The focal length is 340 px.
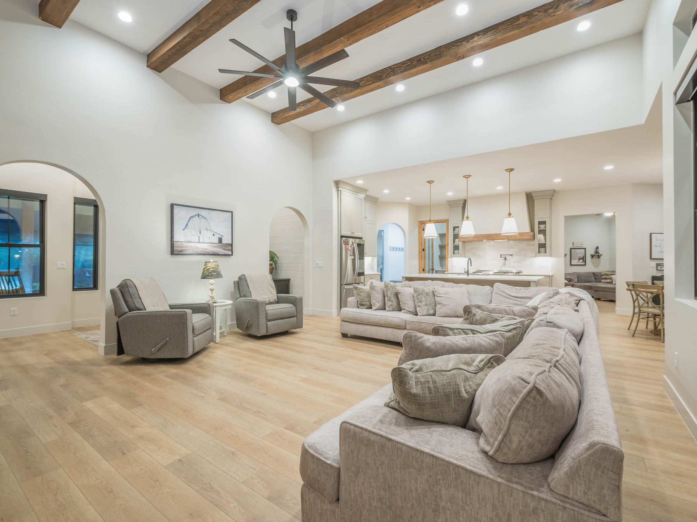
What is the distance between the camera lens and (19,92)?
12.2ft

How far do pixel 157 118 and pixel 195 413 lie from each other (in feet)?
13.7

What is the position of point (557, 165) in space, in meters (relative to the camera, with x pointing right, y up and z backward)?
(3.59, 1.64, -5.83)

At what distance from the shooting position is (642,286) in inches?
206

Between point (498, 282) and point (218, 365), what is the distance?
4.37 metres

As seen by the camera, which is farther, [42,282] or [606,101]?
[42,282]

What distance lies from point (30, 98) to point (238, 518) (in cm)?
473

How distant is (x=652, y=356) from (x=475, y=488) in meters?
4.51

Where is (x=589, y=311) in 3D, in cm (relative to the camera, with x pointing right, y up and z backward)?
(202, -42, -285)

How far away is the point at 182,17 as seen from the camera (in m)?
4.07

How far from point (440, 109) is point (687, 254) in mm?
3949

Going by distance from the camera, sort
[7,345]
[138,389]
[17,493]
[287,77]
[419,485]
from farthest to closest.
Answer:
[7,345] > [287,77] > [138,389] > [17,493] > [419,485]

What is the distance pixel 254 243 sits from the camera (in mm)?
6182

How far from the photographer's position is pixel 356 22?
3.92 m

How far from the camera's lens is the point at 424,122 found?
5.75 meters

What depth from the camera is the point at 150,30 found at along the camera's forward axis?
4.27 m

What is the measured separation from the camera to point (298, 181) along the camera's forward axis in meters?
7.07

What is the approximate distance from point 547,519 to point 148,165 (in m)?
5.45

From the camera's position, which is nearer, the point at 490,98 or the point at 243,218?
the point at 490,98

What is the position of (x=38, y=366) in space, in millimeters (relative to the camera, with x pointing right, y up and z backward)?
(-3363, -1150, -3753)

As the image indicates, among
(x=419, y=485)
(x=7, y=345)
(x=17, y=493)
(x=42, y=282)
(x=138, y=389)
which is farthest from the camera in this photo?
(x=42, y=282)

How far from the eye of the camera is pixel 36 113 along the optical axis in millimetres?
3821

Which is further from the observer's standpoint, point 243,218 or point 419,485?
point 243,218
